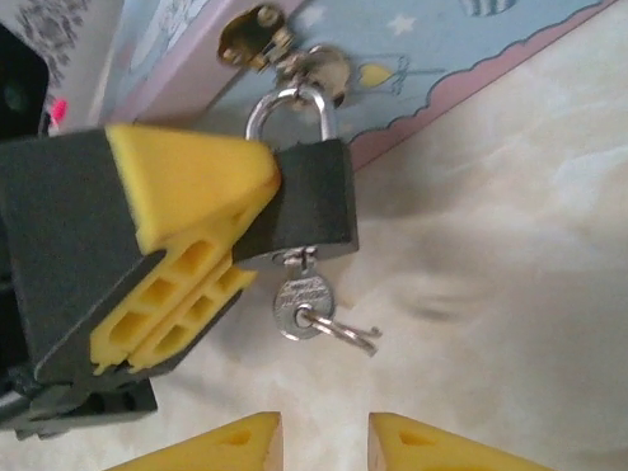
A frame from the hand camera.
Does the tiny silvery metal key at [296, 301] fall at a range of less than 6 in from the camera? yes
Distance of the pale-blue cartoon tin box at [526, 15] from the lens? Reply in plain English. The camera is 5.0 in from the pale-blue cartoon tin box at [526, 15].
How far from the camera would you say the surface at [510, 216] is? Reply in plain English. Roughly 5.1 in from the viewpoint.
How far is the pale-blue cartoon tin box at [526, 15] from the tiny silvery metal key at [296, 301]? Reply in plain English. Approximately 3.6 in.
What depth would a depth sensor at the camera report for the surface at [291, 104]? Reply in plain English. The surface at [291, 104] sits about 5.8 in away.
